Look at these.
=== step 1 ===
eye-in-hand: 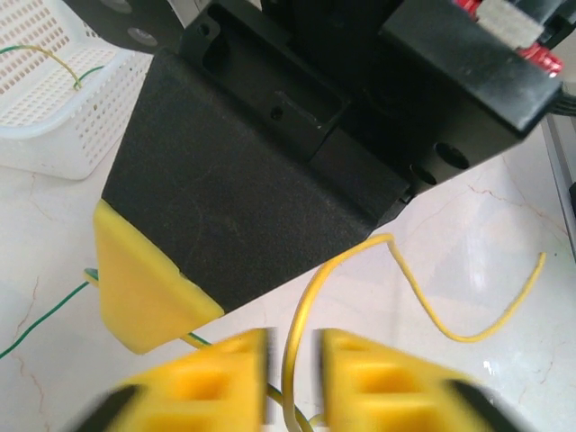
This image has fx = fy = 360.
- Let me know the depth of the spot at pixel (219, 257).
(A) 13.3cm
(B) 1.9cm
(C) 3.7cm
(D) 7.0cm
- (D)
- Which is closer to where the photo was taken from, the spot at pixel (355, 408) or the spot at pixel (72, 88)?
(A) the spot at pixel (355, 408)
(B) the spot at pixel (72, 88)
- (A)
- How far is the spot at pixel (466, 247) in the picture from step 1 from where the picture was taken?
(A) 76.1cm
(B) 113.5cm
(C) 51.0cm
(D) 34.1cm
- (D)
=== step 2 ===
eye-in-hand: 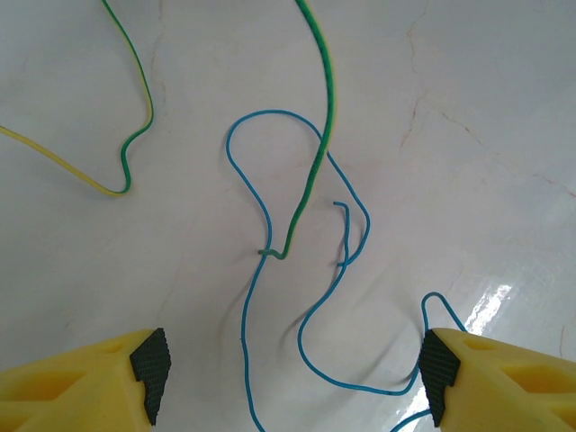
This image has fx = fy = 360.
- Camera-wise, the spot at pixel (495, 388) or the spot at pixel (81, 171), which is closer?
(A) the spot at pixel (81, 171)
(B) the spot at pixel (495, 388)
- (B)
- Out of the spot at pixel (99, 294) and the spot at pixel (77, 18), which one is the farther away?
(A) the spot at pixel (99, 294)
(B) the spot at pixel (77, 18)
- (B)
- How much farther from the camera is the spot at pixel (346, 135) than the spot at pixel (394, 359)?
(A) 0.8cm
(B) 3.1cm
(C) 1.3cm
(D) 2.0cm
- (B)
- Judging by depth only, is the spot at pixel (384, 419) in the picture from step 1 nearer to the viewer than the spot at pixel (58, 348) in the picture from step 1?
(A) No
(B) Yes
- (B)
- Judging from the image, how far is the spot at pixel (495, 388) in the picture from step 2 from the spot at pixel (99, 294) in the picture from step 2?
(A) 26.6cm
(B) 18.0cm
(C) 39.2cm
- (B)
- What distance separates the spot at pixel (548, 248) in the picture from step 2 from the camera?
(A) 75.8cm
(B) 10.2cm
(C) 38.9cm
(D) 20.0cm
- (D)
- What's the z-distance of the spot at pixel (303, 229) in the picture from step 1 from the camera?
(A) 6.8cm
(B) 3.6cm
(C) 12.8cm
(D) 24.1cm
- (A)
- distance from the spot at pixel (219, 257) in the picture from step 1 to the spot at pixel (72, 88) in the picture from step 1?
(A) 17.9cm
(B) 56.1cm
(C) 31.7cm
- (B)
